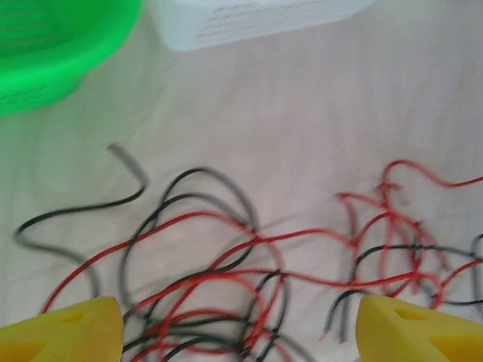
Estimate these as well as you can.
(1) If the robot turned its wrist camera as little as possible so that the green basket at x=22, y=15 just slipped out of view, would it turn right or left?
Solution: right
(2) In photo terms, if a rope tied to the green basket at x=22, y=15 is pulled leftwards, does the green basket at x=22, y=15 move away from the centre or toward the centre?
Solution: away from the centre
